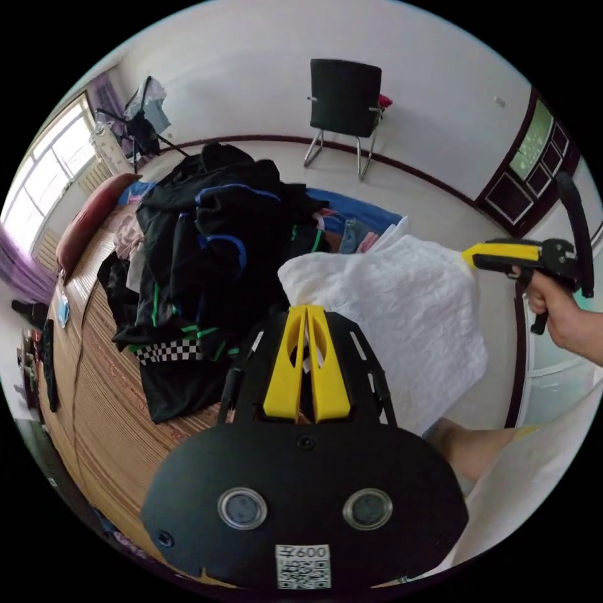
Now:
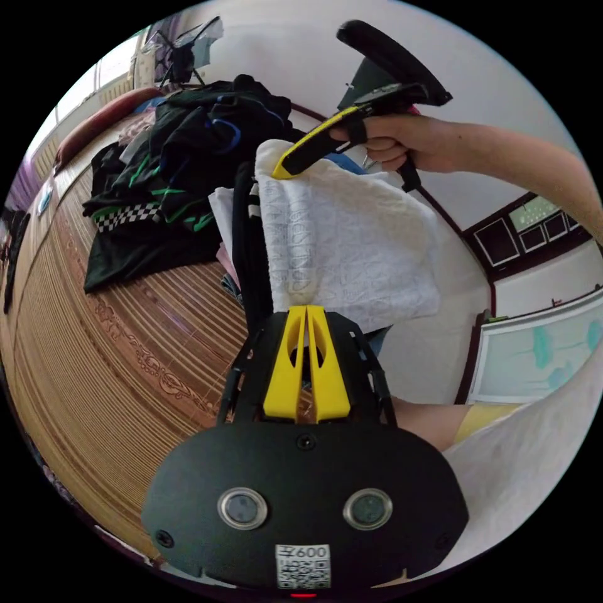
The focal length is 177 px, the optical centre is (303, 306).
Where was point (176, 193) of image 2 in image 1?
[210, 332]
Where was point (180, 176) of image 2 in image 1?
[204, 313]
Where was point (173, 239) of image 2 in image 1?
[225, 371]
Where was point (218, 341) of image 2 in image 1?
hidden
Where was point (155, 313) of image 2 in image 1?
hidden
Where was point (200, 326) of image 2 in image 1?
hidden
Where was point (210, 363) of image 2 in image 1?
hidden
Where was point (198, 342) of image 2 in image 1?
hidden
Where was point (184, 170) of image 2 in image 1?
[206, 307]
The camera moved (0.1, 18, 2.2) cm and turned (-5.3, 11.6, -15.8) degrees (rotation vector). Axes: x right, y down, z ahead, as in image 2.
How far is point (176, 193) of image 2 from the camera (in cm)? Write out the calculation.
Same point in image 1: (210, 332)
Lens distortion: too large to triangulate
Depth by eye ≈ 24.3 cm
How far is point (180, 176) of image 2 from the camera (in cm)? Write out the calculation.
Same point in image 1: (204, 313)
Lens distortion: too large to triangulate
Depth by eye ≈ 23.6 cm
